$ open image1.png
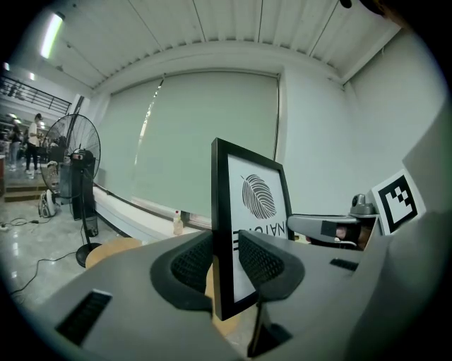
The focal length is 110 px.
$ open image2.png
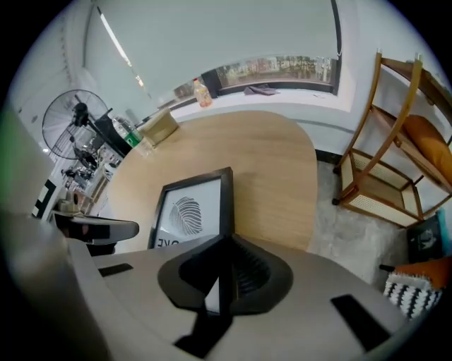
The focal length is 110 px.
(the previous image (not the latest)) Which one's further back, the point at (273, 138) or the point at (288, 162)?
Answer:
The point at (273, 138) is further.
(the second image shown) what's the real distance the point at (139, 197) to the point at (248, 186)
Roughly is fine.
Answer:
About 0.3 m apart.
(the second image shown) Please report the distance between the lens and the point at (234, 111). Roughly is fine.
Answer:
Somewhere near 0.6 m.
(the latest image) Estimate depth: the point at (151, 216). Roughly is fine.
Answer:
About 0.2 m.
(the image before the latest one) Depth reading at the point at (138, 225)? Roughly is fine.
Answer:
Approximately 1.2 m.
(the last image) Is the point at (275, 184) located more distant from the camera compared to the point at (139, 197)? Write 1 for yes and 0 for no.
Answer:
0
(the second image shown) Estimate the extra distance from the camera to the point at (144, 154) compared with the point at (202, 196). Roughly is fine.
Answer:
Depth difference is 0.2 m.
